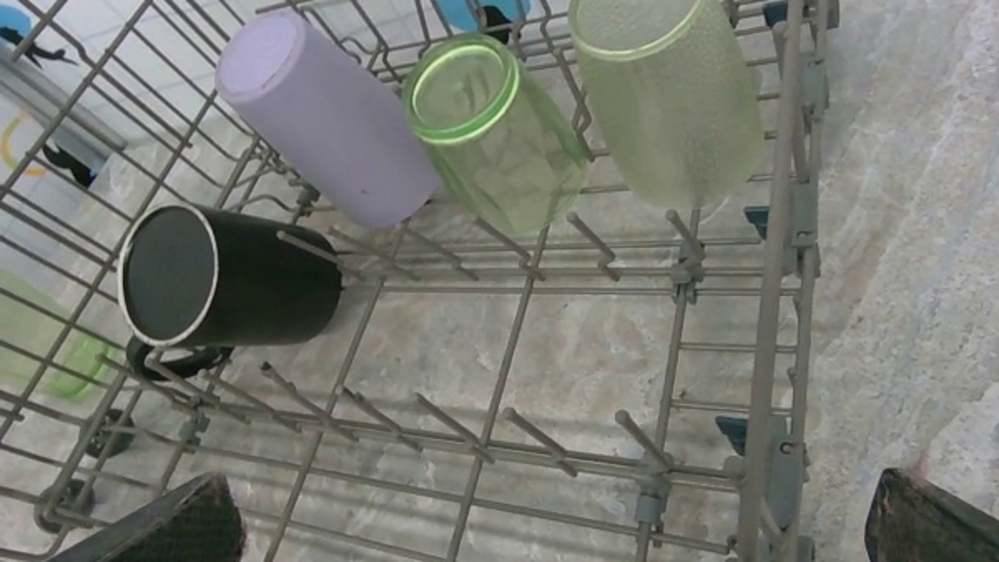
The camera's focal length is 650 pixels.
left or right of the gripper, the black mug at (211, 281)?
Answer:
Left
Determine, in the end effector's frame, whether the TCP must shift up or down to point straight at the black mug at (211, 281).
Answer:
Down
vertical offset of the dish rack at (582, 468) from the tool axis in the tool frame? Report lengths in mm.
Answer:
136 millimeters down
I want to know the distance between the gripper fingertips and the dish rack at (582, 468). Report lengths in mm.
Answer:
206 millimeters
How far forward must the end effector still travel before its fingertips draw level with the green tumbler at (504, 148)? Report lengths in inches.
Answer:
10.0 inches
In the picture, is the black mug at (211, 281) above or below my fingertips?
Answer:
Above
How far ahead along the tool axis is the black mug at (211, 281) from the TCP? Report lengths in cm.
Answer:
22.8 centimeters
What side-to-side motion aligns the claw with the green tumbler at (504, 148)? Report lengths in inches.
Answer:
0.9 inches left
